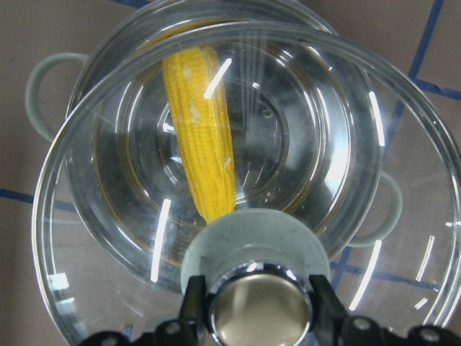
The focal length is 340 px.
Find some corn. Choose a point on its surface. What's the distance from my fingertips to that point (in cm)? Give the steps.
Where the fingertips would meet: at (256, 293), depth ≈ 16.0 cm
Corn: at (200, 118), depth ≈ 27.5 cm
Forward = object depth - fingertip depth = 27.5 - 16.0 = 11.5 cm
Right of the fingertips ≈ -3.8 cm
Down from the fingertips ≈ -10.2 cm
Distance = √(forward² + right² + down²) = √(11.5² + (-3.8)² + (-10.2)²) = 15.8 cm
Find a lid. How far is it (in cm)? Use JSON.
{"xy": [324, 115], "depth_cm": 28.9}
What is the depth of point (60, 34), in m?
0.354
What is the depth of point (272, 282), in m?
0.131
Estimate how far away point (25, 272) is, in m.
0.419
